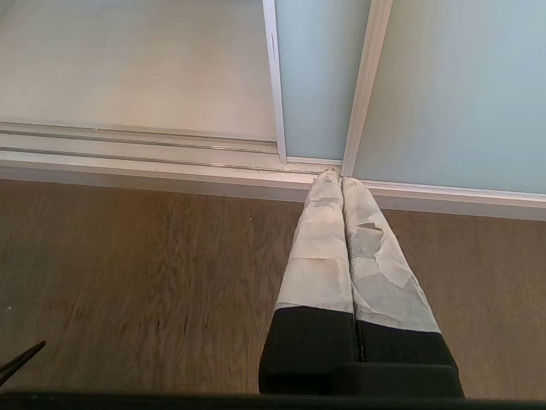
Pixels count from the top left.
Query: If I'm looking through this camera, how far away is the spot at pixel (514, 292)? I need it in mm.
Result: 669 millimetres.
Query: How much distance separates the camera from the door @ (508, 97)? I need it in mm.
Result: 466 millimetres.
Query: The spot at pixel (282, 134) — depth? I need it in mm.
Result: 658 millimetres.
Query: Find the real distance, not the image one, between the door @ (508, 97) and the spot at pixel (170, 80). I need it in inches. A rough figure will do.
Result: 27 inches.
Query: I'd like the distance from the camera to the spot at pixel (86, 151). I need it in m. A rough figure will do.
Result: 0.78 metres.
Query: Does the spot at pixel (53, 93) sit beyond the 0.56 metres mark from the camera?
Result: Yes.
